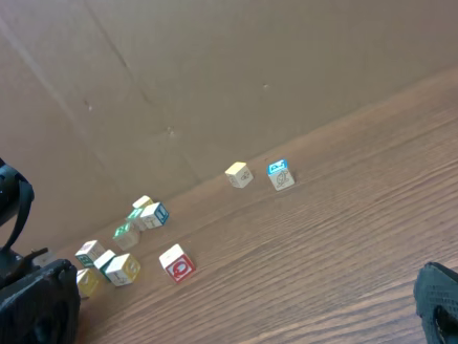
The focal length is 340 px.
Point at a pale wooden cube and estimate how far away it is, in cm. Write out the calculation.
Position in the image: (124, 269)
Opposite edges: (113, 260), (133, 280)
Apparent size = sqrt((133 - 113)^2 + (280 - 260)^2) = 28 px
Physical size ≈ 4.0 cm
Depth = focal length * physical size / apparent size = 340 * 4.0 / 28 = 48.6 cm
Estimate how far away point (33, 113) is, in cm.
60.2
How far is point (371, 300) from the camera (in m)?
0.28
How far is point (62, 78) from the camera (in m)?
0.58
